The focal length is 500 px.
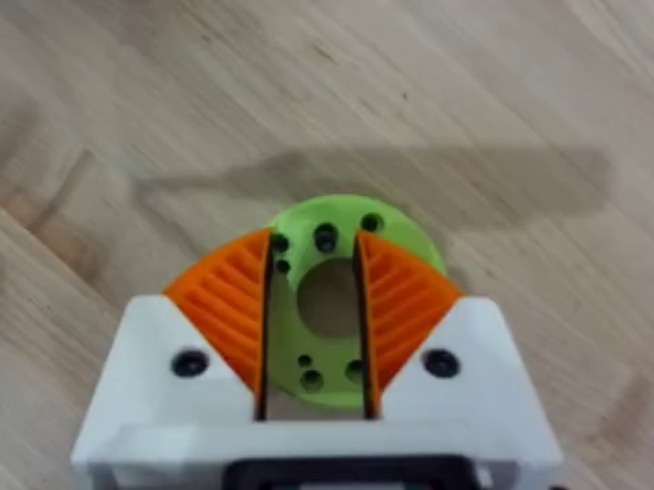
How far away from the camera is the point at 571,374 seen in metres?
0.226

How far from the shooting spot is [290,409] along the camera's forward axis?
212 millimetres

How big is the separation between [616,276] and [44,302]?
0.252 m

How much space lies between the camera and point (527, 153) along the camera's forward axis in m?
0.218

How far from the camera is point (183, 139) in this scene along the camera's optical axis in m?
0.213

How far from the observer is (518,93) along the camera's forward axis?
215mm

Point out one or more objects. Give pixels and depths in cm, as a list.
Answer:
- green disc (330, 306): 21.6 cm

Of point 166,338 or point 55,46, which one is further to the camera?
point 55,46

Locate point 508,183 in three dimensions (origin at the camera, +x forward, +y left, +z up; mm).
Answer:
(218, -78, 27)

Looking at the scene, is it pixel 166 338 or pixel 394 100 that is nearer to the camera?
pixel 166 338

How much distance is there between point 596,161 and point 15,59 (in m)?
0.254

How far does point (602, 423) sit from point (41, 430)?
0.828 feet

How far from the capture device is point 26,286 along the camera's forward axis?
0.217 metres

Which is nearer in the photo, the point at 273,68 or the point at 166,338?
the point at 166,338

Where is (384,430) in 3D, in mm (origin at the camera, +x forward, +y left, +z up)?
(110, -12, -41)

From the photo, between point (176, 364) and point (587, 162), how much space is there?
0.186 meters

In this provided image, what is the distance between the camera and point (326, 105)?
213 millimetres

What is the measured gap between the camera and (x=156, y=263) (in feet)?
0.712
